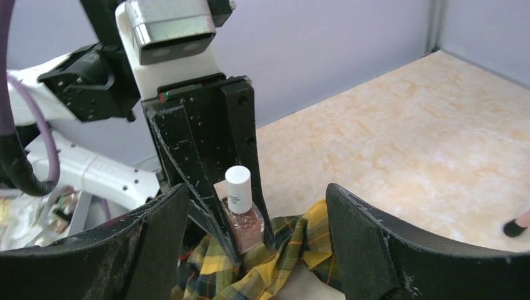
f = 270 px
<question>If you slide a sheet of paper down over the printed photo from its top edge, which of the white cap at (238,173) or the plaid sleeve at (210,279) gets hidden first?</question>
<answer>the white cap</answer>
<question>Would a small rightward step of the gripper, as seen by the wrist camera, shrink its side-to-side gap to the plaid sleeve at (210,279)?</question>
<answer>no</answer>
